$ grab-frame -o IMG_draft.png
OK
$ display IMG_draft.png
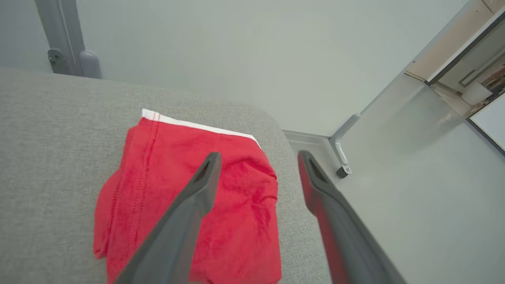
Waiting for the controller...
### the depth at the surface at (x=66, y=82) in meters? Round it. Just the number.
0.24

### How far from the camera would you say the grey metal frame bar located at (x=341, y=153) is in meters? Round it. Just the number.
0.94

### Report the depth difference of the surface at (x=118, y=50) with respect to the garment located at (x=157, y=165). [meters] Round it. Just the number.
0.33

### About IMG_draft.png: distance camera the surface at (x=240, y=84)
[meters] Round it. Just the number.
0.66

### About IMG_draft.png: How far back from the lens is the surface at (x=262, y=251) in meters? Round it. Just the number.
0.18

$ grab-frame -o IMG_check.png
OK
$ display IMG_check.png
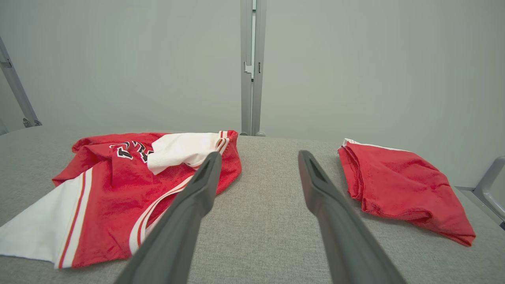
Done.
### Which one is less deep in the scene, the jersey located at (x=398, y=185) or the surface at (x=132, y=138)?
jersey located at (x=398, y=185)

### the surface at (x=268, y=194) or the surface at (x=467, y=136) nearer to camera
surface at (x=268, y=194)

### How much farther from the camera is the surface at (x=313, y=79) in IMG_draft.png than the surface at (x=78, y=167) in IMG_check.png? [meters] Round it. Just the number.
0.44

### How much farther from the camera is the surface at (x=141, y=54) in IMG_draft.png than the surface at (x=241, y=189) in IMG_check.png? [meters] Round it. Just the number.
0.22

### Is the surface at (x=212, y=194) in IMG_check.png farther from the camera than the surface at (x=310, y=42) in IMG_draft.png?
No.

